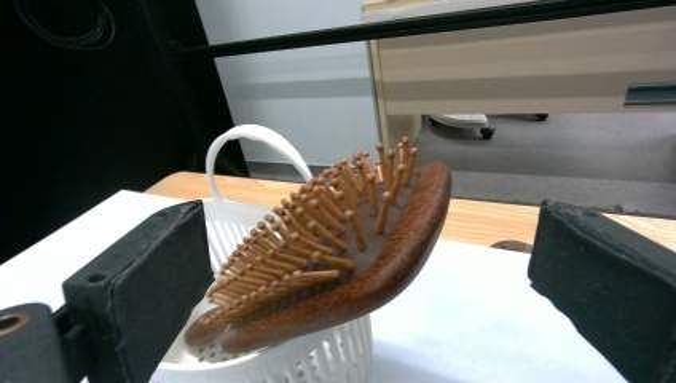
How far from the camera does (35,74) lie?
3.616 feet

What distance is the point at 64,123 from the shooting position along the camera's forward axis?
3.885 ft

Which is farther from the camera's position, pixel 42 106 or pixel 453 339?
pixel 42 106

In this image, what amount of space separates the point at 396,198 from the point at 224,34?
62.00 inches

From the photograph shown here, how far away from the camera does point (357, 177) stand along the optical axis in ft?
0.426

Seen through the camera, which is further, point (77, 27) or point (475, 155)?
point (475, 155)

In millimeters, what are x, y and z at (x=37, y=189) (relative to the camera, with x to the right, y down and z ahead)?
(-999, -7, 1146)

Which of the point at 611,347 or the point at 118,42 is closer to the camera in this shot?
the point at 611,347

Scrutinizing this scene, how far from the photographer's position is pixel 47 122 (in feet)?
3.748

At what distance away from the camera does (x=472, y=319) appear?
0.246 meters

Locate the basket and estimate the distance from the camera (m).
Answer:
[319,359], 0.164 m

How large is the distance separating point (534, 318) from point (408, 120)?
1.562 m

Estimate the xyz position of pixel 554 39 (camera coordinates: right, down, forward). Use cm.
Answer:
(66.6, -46.7, 105.5)

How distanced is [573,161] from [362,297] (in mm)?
1718

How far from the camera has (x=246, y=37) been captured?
1426 mm

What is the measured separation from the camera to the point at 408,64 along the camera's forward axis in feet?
4.174

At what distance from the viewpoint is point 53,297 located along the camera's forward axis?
1.143 ft

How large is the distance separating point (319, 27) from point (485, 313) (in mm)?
1257
